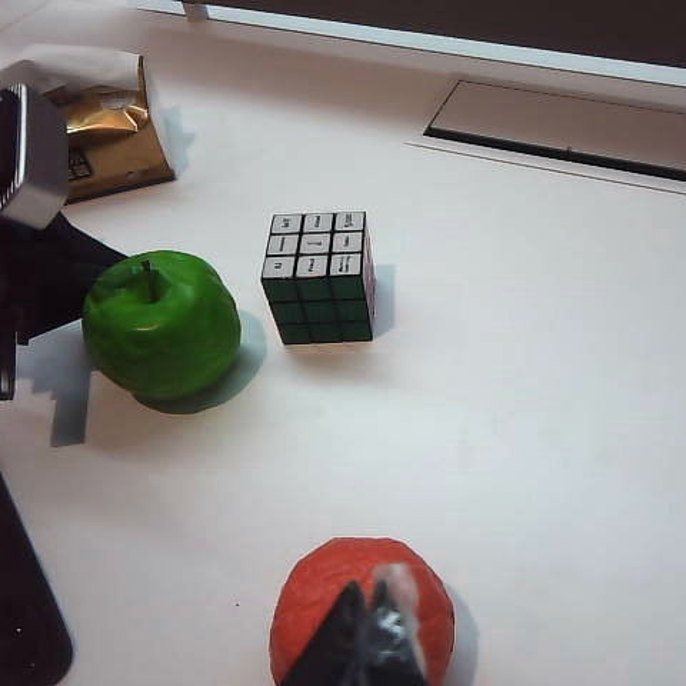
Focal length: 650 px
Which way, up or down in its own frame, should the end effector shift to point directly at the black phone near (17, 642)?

For pointing at the black phone near (17, 642), the required vertical shift in the gripper frame is down.

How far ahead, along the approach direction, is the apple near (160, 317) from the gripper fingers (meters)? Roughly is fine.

It's 0.22 m.

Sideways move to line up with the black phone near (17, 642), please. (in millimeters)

Best guess: 178 mm to the left.

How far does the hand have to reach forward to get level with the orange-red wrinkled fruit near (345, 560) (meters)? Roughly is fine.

About 0.11 m, forward only.

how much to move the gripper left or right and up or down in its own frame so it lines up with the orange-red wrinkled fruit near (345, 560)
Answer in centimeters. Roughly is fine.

The gripper should go 3 cm to the left and 12 cm down.

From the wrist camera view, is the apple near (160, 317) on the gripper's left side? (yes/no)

Yes

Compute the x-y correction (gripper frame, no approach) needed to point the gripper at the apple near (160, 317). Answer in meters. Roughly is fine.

The alignment correction needed for the apple near (160, 317) in the gripper frame is 0.13 m to the left and 0.08 m down.

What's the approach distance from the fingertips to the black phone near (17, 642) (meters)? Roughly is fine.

0.11 m forward.

